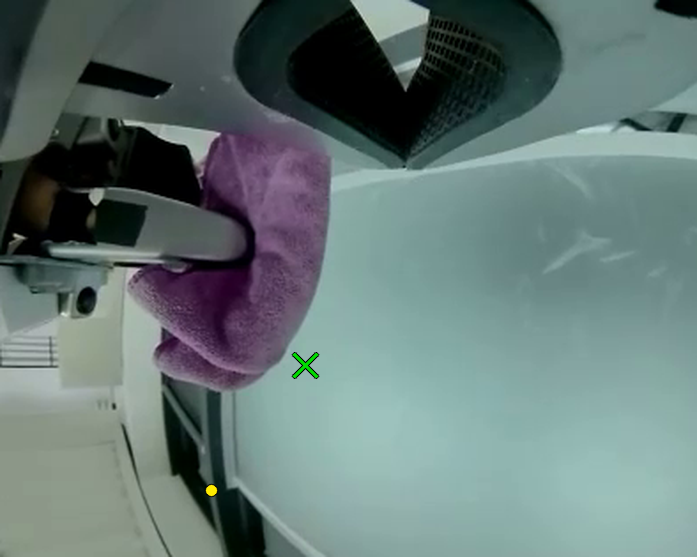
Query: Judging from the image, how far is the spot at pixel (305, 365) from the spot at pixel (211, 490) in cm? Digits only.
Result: 91.2
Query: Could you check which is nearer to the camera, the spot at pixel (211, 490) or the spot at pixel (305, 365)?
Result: spot at pixel (305, 365)
